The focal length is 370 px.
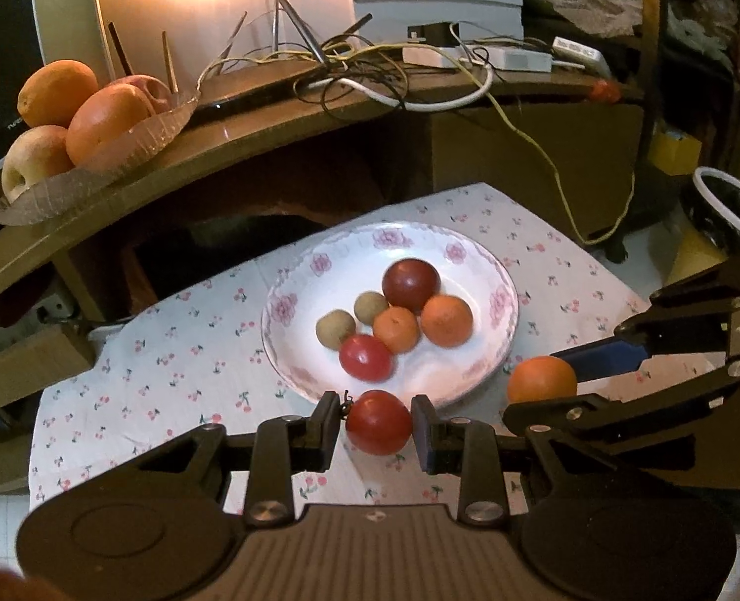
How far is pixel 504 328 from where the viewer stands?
23.0 centimetres

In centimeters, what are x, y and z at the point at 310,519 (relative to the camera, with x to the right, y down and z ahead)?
(-1.0, 3.7, 5.4)

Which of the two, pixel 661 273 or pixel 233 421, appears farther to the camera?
pixel 661 273

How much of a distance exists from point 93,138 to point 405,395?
0.307 m

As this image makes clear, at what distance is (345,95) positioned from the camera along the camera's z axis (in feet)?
1.069

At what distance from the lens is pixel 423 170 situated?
40.8 centimetres

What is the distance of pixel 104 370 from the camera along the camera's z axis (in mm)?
283

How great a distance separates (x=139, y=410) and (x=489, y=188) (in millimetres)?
427

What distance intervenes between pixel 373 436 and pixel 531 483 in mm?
74

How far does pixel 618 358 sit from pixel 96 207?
0.366 m

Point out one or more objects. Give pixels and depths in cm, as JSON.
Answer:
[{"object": "red tomato", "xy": [378, 421], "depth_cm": 14.2}]

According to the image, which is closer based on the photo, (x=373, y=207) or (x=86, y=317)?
(x=86, y=317)

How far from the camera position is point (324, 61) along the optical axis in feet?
1.328

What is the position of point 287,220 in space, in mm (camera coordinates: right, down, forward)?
(-94, -92, 406)

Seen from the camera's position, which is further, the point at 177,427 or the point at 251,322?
the point at 251,322

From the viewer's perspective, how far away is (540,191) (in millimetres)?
456

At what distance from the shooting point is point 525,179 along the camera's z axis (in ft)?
1.436

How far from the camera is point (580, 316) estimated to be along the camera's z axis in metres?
0.261
